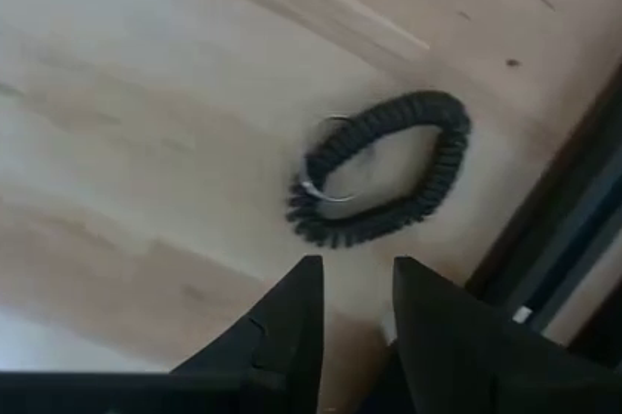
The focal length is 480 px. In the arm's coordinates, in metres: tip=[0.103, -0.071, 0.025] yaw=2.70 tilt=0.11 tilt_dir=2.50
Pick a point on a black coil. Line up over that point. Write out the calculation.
Black coil: pixel (424, 108)
Where the gripper would land: (332, 199)
Gap right in the picture ~ 0.027 m
Gap up in the picture ~ 0.028 m
Picture right, in the arm's axes = (cos(yaw), sin(yaw)) = (cos(2.70), sin(2.70)) = (-0.904, 0.427)
Picture up, in the arm's axes = (-sin(yaw), cos(yaw)) = (-0.427, -0.904)
Move = gap right * picture right + gap up * picture up = 0.027 * (-0.904, 0.427) + 0.028 * (-0.427, -0.904) = (-0.036, -0.014) m
Target = tip + move = (0.103, -0.071) + (-0.036, -0.014) = (0.067, -0.085) m
Distance to move = sqrt((-0.036)**2 + (-0.014)**2) = 0.039 m
Already lined up (within 0.02 m)? 0.039 >= 0.02, so no
